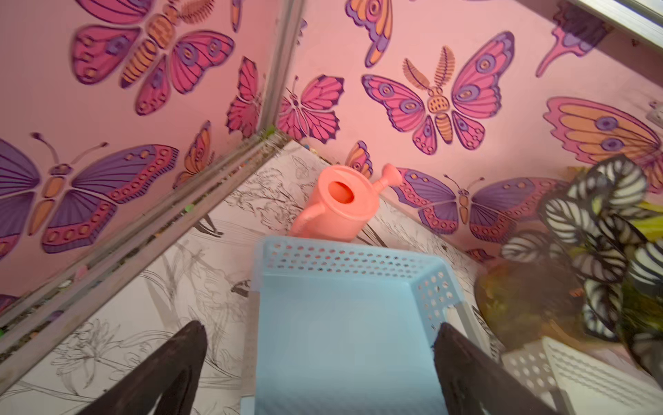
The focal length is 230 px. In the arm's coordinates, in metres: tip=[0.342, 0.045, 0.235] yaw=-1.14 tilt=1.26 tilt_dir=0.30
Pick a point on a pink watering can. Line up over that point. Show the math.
Pink watering can: at (340, 204)
Going straight down, the gripper lands at: (258, 388)
Gap right in the image ≈ 0.068 m
Gap up in the image ≈ 0.179 m
Image right, in the arm's axes = (cos(yaw), sin(yaw)) = (cos(-1.14), sin(-1.14)) = (0.418, -0.909)
Image up, in the arm's axes = (-sin(yaw), cos(yaw)) = (0.909, 0.418)
Move = gap right × image right + gap up × image up = 0.068 × (0.418, -0.909) + 0.179 × (0.909, 0.418) = (0.191, 0.013) m
New position = tip + move = (0.342, 0.045) + (0.191, 0.013) = (0.533, 0.058) m
Distance to move = √(0.191² + 0.013²) = 0.191 m
Lined up to begin with (within 0.02 m)? 0.191 ≥ 0.02, so no
